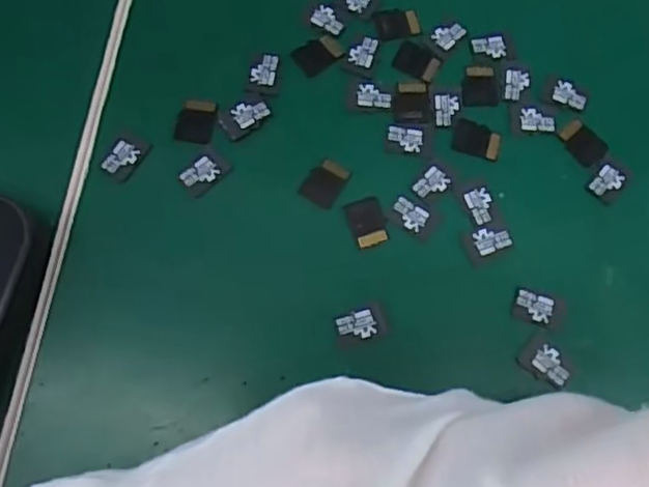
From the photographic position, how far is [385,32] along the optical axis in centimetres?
22.0

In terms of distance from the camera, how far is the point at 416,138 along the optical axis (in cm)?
21.0

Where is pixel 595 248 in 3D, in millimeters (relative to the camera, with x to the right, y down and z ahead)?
(84, 1, 203)

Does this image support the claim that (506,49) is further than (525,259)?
Yes

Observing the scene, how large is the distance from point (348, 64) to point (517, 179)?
66 millimetres

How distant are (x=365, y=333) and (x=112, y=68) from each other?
0.117 meters

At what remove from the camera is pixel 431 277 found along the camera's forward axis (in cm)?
19.8

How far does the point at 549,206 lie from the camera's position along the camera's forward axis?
206 mm

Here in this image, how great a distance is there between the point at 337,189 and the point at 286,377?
60 millimetres

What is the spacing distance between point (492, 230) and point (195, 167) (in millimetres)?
94

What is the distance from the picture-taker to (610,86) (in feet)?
0.721

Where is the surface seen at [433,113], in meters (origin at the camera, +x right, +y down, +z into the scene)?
(0.035, -0.042, 0.213)

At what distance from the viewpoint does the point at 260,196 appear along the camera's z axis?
20.2 cm

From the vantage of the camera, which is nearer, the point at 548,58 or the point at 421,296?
the point at 421,296

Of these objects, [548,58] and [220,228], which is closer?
[220,228]

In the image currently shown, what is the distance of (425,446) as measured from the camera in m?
0.117

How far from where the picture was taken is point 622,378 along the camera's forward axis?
0.626ft

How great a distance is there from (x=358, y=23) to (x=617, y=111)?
3.57 inches

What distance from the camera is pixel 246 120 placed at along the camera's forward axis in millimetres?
208

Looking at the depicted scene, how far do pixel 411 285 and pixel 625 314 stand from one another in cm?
6.5

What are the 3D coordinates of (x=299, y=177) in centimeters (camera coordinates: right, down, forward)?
(-0.8, -2.0, 20.4)
